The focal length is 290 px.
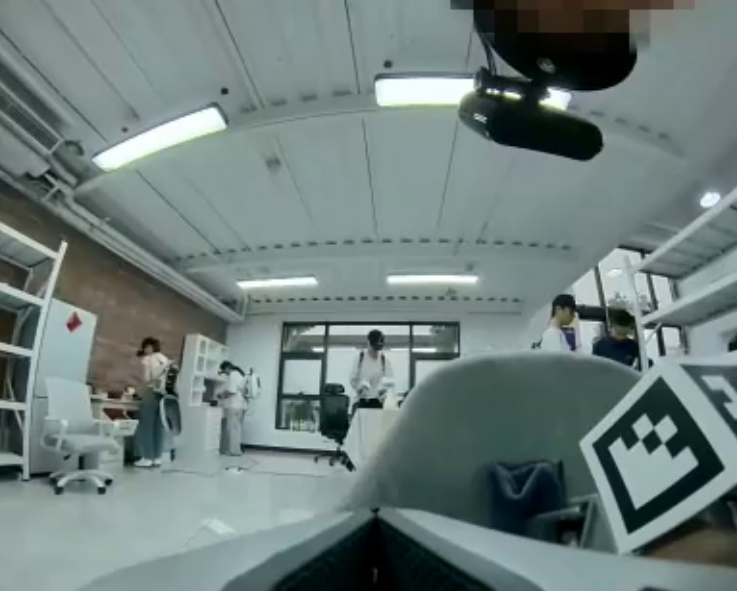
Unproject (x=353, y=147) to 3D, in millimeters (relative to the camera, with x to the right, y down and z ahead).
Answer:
(-133, -1308, 2513)

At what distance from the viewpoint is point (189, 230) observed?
3489 millimetres

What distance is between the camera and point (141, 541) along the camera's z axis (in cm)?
92.4

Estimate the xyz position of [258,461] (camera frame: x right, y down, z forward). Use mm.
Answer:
(-1608, 2315, 3541)

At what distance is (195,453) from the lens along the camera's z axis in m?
3.548

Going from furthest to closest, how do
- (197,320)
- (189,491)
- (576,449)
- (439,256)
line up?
(197,320)
(439,256)
(189,491)
(576,449)

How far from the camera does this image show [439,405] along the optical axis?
0.246 meters

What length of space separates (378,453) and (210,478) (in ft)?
10.581

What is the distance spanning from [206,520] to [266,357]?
3883 millimetres

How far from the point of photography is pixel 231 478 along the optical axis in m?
2.479

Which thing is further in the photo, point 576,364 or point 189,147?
point 189,147

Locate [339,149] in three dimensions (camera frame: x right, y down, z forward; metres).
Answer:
(-0.250, -1.303, 2.533)

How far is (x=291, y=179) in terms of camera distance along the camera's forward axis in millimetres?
2869

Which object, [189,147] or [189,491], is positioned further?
[189,147]

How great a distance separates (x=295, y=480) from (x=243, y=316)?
352.2cm

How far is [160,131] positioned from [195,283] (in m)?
3.390

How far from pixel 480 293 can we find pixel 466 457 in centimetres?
527.4

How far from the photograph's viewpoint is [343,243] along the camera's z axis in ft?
12.812

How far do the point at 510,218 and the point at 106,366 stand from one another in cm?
517.2

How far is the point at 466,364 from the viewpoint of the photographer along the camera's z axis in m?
0.277

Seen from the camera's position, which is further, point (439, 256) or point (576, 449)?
point (439, 256)

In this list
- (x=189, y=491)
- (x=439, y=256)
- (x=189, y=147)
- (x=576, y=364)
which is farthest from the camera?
(x=439, y=256)

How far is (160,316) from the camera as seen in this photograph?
385.5 cm
